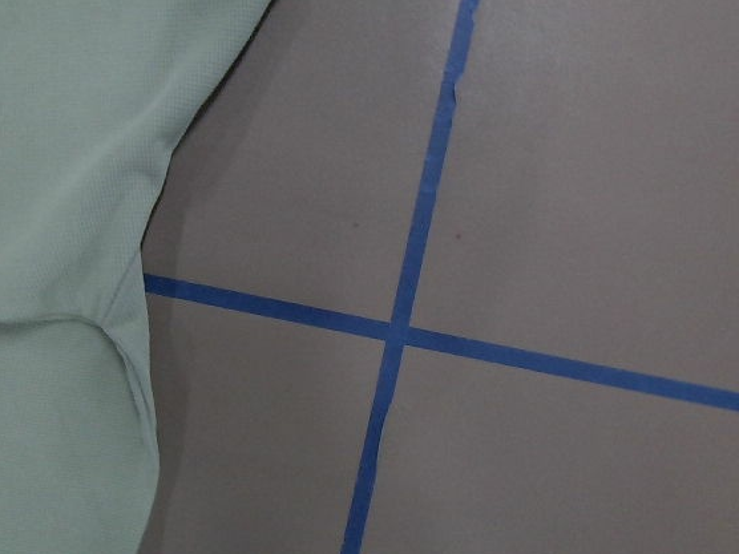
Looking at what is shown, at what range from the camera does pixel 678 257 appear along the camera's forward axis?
12.95 inches

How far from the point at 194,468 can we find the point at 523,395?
177mm

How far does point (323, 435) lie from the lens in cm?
32.4

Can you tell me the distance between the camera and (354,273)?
1.063 ft

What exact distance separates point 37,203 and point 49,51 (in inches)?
3.19

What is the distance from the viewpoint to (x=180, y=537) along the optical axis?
1.056 ft

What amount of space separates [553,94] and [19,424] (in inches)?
13.00

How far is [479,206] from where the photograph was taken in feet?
1.068

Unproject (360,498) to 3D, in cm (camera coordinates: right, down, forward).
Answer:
(-0.5, 11.7, 32.5)

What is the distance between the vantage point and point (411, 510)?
326 mm

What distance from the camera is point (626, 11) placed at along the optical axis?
0.327 metres

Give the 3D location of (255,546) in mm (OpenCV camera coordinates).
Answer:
(-60, 142, 323)

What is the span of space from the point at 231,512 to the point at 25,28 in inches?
10.88

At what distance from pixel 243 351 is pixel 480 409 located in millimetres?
129

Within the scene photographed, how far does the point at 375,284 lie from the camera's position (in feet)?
1.064

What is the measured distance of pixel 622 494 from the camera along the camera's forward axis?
1.080ft

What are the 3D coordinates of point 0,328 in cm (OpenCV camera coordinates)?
(-19.2, 2.7, 31.6)

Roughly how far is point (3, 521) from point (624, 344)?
340 millimetres
